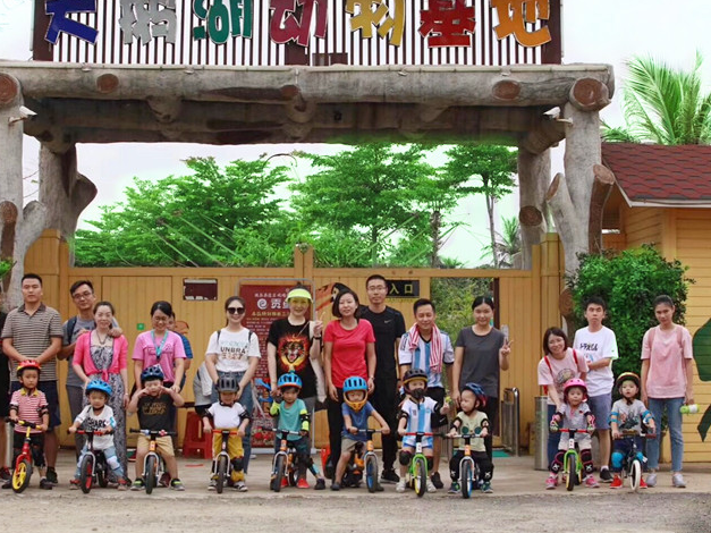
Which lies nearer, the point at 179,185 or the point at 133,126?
the point at 133,126

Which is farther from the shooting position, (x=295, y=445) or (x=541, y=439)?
(x=541, y=439)

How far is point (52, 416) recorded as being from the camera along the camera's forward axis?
31.9 ft

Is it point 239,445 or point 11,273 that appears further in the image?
point 11,273

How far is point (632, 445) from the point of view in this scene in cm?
1020

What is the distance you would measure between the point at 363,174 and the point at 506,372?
21209mm

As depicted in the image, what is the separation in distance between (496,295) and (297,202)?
21820 mm

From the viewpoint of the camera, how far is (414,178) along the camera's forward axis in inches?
1365

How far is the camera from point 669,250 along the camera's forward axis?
12.4 metres

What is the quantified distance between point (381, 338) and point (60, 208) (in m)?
5.64

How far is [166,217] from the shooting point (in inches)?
1405

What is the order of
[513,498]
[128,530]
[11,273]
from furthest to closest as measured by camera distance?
[11,273] > [513,498] > [128,530]

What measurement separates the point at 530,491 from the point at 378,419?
1.36m

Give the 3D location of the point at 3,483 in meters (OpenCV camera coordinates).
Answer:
(-2.78, 1.72, 9.65)

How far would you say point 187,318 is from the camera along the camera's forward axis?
13289mm

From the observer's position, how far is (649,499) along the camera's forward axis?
9329 mm

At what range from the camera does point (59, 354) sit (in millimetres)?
10069

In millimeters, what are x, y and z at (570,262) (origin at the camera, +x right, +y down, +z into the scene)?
(2163, -40, 12394)

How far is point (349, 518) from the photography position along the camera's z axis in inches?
318

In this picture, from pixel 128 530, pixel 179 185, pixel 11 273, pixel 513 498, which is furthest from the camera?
pixel 179 185

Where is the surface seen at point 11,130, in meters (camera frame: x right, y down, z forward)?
(-3.36, -1.33, 11.91)

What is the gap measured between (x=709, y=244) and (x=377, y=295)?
428cm

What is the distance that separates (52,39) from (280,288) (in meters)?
3.52
